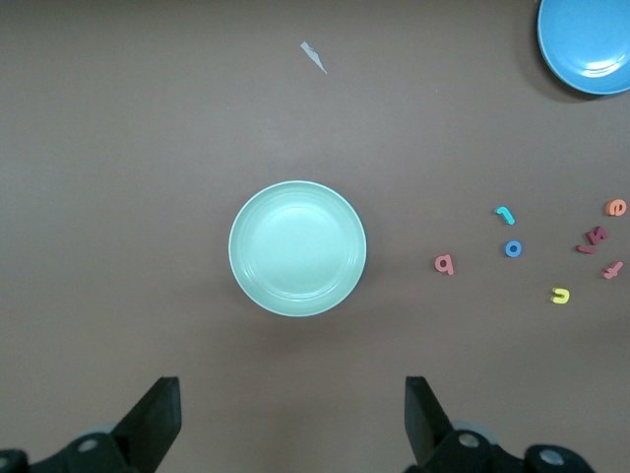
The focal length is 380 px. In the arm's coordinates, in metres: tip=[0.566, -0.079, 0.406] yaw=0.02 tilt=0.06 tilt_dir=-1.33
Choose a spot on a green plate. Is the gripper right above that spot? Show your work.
Green plate: pixel (298, 245)
Going straight down, the gripper lands at: (307, 241)
Error right in the picture ≈ -0.013 m
Error up in the picture ≈ -0.007 m
Picture right, in the arm's axes = (cos(yaw), sin(yaw)) = (cos(0.02), sin(0.02)) = (1.000, 0.020)
Picture up, in the arm's axes = (-sin(yaw), cos(yaw)) = (-0.020, 1.000)
Move = error right · picture right + error up · picture up = -0.013 · (1.000, 0.020) + (-0.007) · (-0.020, 1.000) = (-0.013, -0.007) m
New position = tip + move = (0.566, -0.079) + (-0.013, -0.007) = (0.553, -0.086) m
Distance to move = √((-0.013)² + (-0.007)²) = 0.015 m
Lined up (within 0.02 m)? 0.015 < 0.02, so yes
